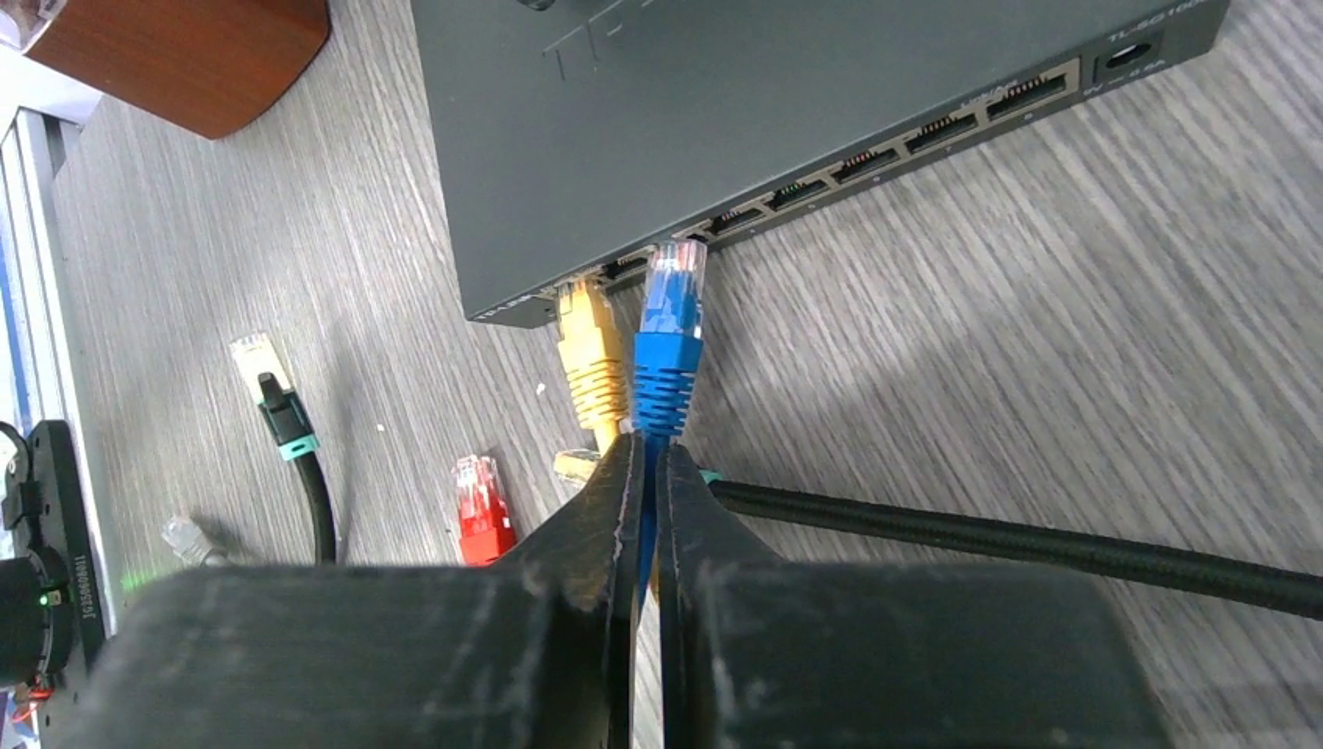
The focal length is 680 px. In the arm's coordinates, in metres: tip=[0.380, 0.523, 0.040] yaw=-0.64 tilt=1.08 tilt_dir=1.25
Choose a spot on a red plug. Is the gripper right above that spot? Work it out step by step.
Red plug: pixel (484, 514)
Where the gripper would land: (691, 452)
Error right in the picture ~ -0.063 m
Error up in the picture ~ -0.018 m
Picture right, in the arm's axes = (cos(yaw), sin(yaw)) = (cos(-0.64), sin(-0.64)) = (0.802, -0.597)
Picture up, in the arm's axes = (-sin(yaw), cos(yaw)) = (0.597, 0.802)
Move = error right * picture right + error up * picture up = -0.063 * (0.802, -0.597) + (-0.018) * (0.597, 0.802) = (-0.061, 0.023) m
Goal = tip + move = (0.380, 0.523) + (-0.061, 0.023) = (0.319, 0.546) m
Length of the move = sqrt((-0.061)**2 + 0.023**2) = 0.065 m
Lined up (within 0.02 m)? 0.065 >= 0.02, so no
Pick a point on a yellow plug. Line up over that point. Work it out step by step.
Yellow plug: pixel (590, 336)
Where the gripper would land: (691, 452)
Error right in the picture ~ -0.016 m
Error up in the picture ~ 0.027 m
Picture right, in the arm's axes = (cos(yaw), sin(yaw)) = (cos(-0.64), sin(-0.64)) = (0.802, -0.597)
Picture up, in the arm's axes = (-sin(yaw), cos(yaw)) = (0.597, 0.802)
Move = error right * picture right + error up * picture up = -0.016 * (0.802, -0.597) + 0.027 * (0.597, 0.802) = (0.003, 0.031) m
Goal = tip + move = (0.380, 0.523) + (0.003, 0.031) = (0.383, 0.554) m
Length of the move = sqrt(0.003**2 + 0.031**2) = 0.031 m
Already lined up (within 0.02 m)? 0.031 >= 0.02, so no
